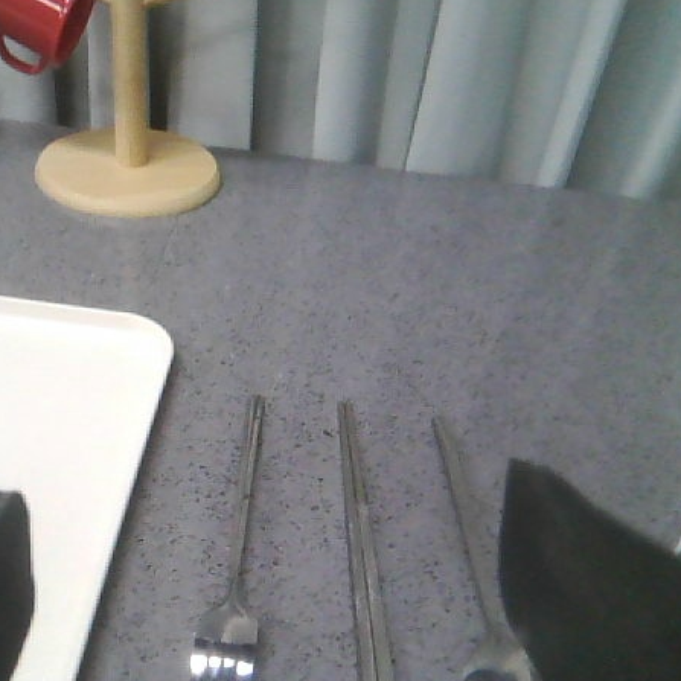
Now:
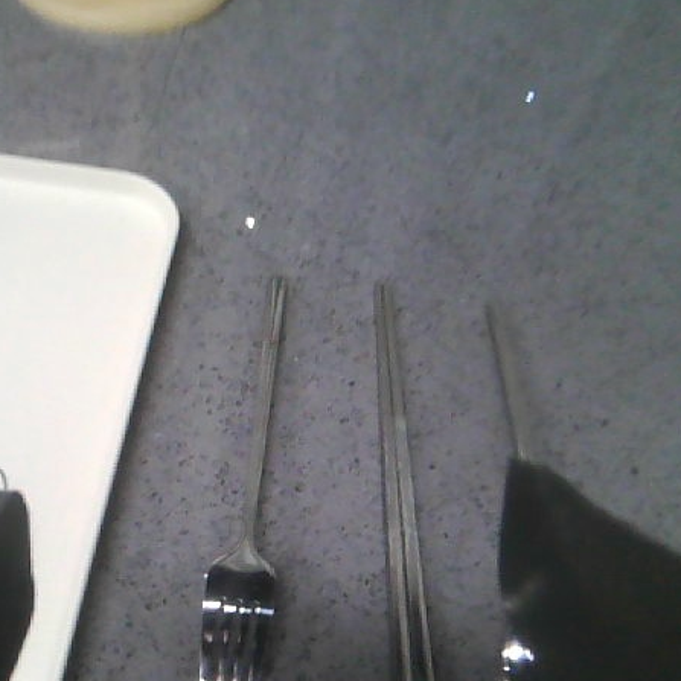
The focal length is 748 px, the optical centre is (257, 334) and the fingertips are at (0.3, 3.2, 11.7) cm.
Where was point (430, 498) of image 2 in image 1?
[391, 571]
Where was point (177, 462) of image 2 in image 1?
[169, 540]
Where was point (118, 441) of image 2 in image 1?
[118, 517]
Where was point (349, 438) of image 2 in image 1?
[319, 522]
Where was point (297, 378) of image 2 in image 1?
[273, 474]
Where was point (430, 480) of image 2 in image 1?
[390, 557]
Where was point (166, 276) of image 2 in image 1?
[161, 392]
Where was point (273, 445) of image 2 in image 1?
[253, 527]
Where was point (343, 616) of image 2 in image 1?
[317, 667]
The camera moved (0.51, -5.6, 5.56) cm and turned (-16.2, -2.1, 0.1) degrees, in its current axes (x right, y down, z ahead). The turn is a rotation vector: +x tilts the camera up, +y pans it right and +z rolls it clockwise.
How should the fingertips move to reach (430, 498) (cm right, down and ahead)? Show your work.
Same point in image 1: (391, 571)
Lens distortion: small
Without the rotation = (391, 571) rotated by (16.2, 2.1, -0.1) degrees = (413, 353)
Shift in y = 353 - 498 = -145 px
Pixels from centre = 353 - 334 = 19 px
Depth = (focal length * move down - pixels from centre * move ahead) / shift = (748 * (-5.6) - 19 * 5.56) / (-145) = (-4188.8 - 105.64) / (-145) = -4294.44 / (-145) = 29.6 cm
Right of the camera = (x - centre x) * depth / focal length = (430 - 257) * 29.6 / 748 = 6.8 cm
Down from the camera = (y - centre y) * depth / focal length = (498 - 334) * 29.6 / 748 = 6.5 cm
From the fingertips = (right, down, depth) - fingertips = (6.8, 6.5, 29.6) - (0.3, 3.2, 11.7) = (6.5, 3.3, 17.9) cm
Is that point where the fingertips would close? no
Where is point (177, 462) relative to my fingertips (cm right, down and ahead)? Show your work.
Same point in image 1: (169, 540)
Lens distortion: small
Without the rotation = (169, 540) rotated by (16.2, 2.1, -0.1) degrees = (200, 323)
Shift in y = 323 - 462 = -139 px
Pixels from centre = 323 - 334 = -11 px
Depth = (focal length * move down - pixels from centre * move ahead) / shift = (748 * (-5.6) - (-11) * 5.56) / (-139) = (-4188.8 - (-61.16)) / (-139) = -4127.64 / (-139) = 29.7 cm
Right of the camera = (x - centre x) * depth / focal length = (177 - 257) * 29.7 / 748 = -3.2 cm
Down from the camera = (y - centre y) * depth / focal length = (462 - 334) * 29.7 / 748 = 5.1 cm
From the fingertips = (right, down, depth) - fingertips = (-3.2, 5.1, 29.7) - (0.3, 3.2, 11.7) = (-3.5, 1.9, 18.0) cm
Is that point where the fingertips would close? no
